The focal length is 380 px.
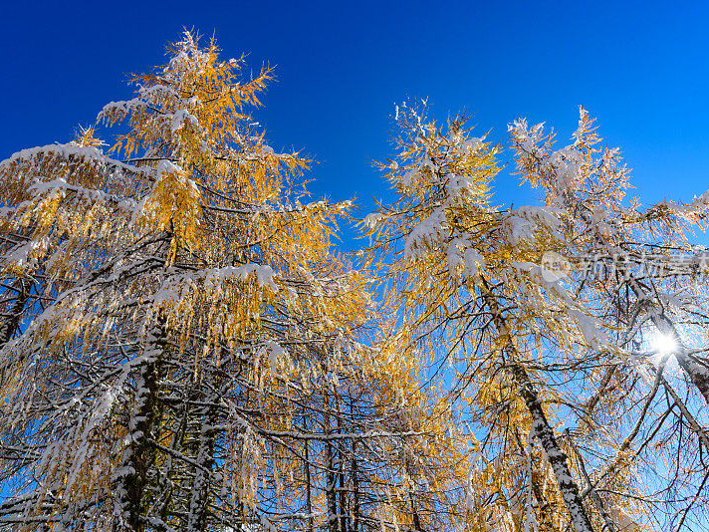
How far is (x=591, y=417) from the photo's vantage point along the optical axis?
193 inches

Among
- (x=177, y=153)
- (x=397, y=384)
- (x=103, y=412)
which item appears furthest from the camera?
(x=397, y=384)

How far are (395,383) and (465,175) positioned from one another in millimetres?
5132

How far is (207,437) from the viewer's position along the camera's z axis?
585 centimetres

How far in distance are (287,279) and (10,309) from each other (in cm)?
595

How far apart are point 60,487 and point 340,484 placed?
7266 millimetres

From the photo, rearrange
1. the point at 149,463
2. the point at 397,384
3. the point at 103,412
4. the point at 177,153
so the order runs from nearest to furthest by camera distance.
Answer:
1. the point at 103,412
2. the point at 149,463
3. the point at 177,153
4. the point at 397,384

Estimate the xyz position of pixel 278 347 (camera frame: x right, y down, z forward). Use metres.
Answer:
(-1.00, 1.07, 5.10)

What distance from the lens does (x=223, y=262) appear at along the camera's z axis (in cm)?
580

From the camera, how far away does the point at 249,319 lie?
4.64m

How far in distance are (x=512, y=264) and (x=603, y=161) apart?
14.2 feet

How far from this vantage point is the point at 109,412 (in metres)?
3.77

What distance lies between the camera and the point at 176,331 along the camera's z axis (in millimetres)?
5625

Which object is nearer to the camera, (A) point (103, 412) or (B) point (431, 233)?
(A) point (103, 412)

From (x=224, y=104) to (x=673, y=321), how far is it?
24.1 ft

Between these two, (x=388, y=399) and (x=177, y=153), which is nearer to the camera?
(x=177, y=153)

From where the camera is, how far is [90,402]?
4.52 metres

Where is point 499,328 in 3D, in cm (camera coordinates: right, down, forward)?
(188, 81, 495)

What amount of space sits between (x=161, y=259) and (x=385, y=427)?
423 cm

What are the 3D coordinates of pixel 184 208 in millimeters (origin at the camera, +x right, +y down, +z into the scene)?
(-2016, -680, 4620)

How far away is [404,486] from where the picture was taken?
5936mm

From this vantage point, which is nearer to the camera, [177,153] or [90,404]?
[90,404]

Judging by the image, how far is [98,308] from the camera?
4.38 m
